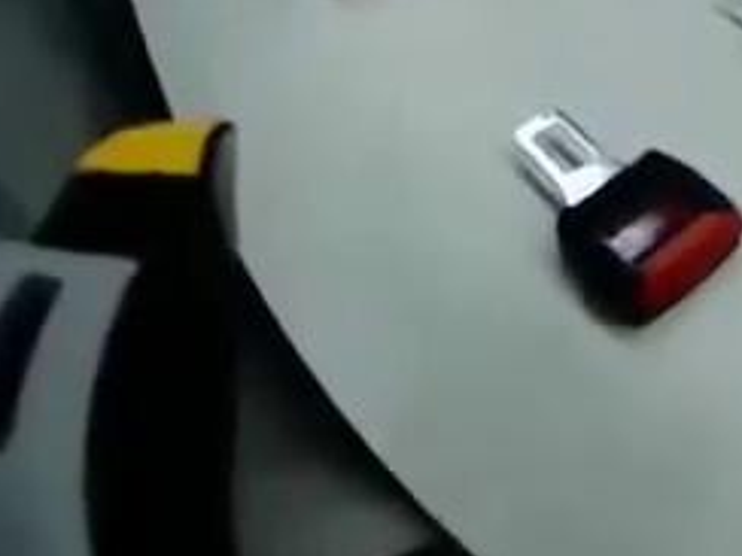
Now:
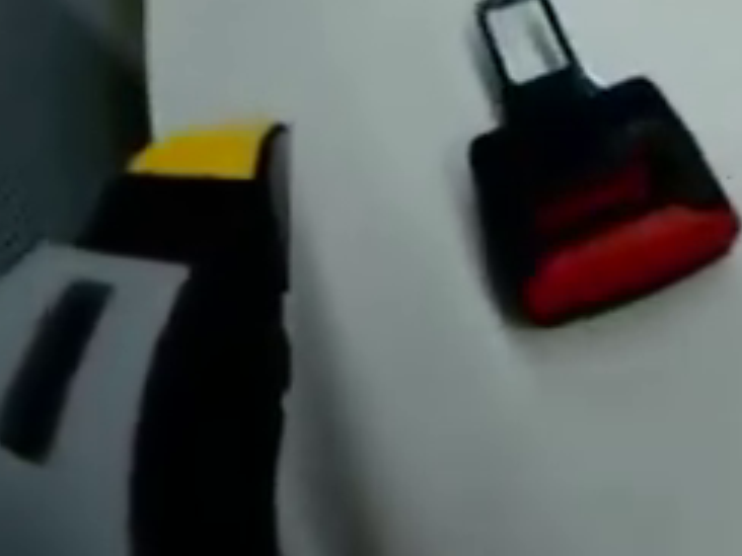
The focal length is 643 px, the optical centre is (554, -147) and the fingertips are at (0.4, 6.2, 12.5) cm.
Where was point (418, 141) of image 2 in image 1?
[496, 235]
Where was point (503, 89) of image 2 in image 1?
[552, 183]
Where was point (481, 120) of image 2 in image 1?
[539, 209]
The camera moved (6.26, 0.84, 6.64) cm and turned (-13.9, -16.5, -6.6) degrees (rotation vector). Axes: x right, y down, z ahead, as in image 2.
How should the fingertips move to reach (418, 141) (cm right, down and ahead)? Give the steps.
Match in image 1: (496, 235)
Lens distortion: large, but it has little effect on this depth
With the camera's turn undone = (496, 235) rotated by (13.9, 16.5, 6.6) degrees = (648, 51)
Disparity in x = 648 - 418 = 230 px
Pixels from centre = 648 - 554 = 94 px
Depth = (focal length · move right - pixels from centre · move ahead) / disparity = (643 · 6.26 - 94 · 6.64) / 230 = (4025.18 - 624.16) / 230 = 3401.02 / 230 = 14.8 cm
Right of the camera ≈ -3.4 cm
Down from the camera ≈ 7.3 cm
From the fingertips = (right, down, depth) - fingertips = (-3.4, 7.3, 14.8) - (0.4, 6.2, 12.5) = (-3.8, 1.1, 2.3) cm
Is that point where the fingertips would close? no
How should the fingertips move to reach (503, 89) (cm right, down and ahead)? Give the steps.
Match in image 1: (552, 183)
Lens distortion: large, but it has little effect on this depth
With the camera's turn undone = (552, 183) rotated by (13.9, 16.5, 6.6) degrees = (706, 19)
Disparity in x = 706 - 503 = 203 px
Pixels from centre = 706 - 554 = 152 px
Depth = (focal length · move right - pixels from centre · move ahead) / disparity = (643 · 6.26 - 152 · 6.64) / 203 = (4025.18 - 1009.28) / 203 = 3015.9 / 203 = 14.9 cm
Right of the camera ≈ -1.3 cm
Down from the camera ≈ 5.8 cm
From the fingertips = (right, down, depth) - fingertips = (-1.3, 5.8, 14.9) - (0.4, 6.2, 12.5) = (-1.7, -0.4, 2.4) cm
Is that point where the fingertips would close? no
